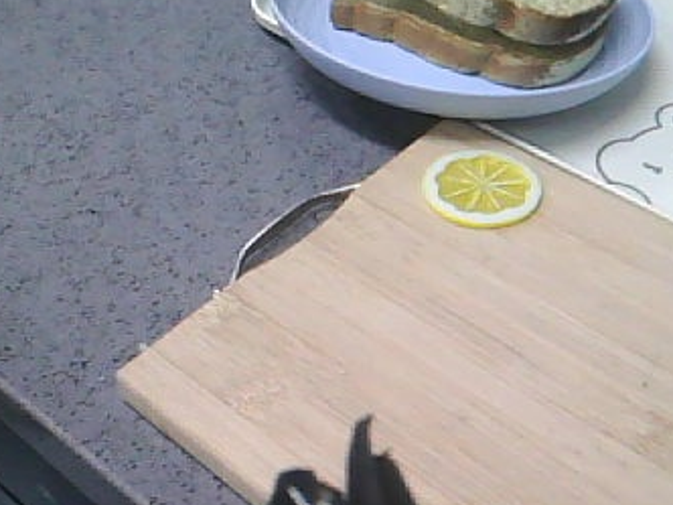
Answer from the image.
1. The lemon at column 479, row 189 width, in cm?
5.9 cm
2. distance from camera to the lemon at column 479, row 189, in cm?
49.4 cm
